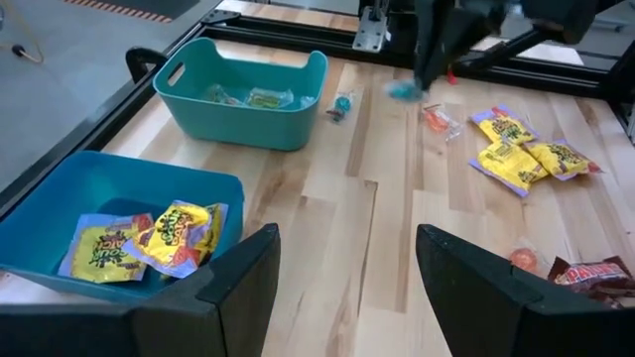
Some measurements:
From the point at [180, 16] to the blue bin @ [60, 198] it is 2706mm.
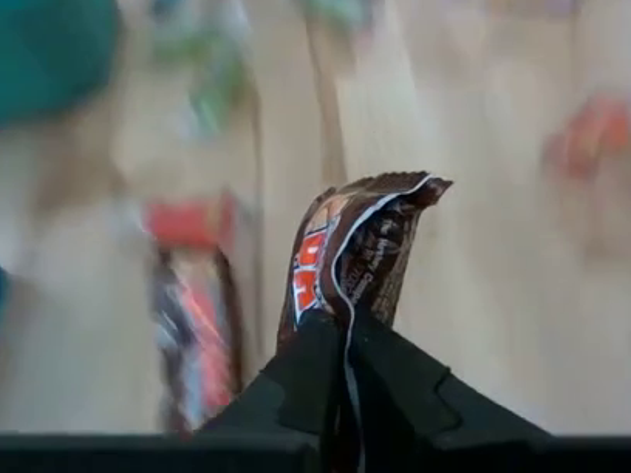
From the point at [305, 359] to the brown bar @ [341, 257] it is 34mm.
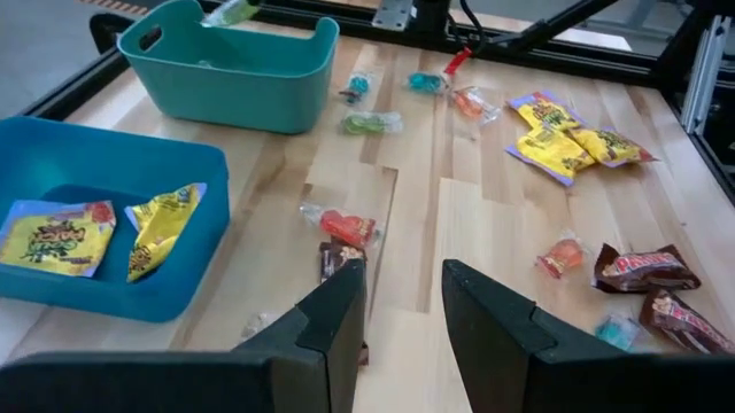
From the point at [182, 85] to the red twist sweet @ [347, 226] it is 216mm.
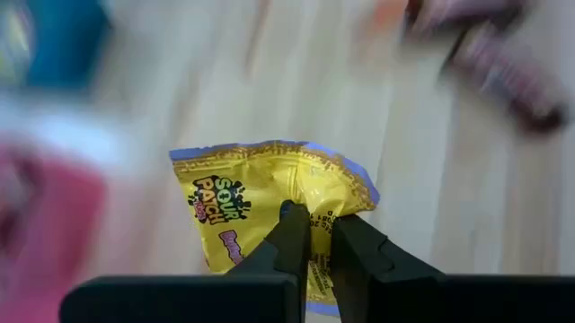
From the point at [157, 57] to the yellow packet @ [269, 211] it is 257mm.
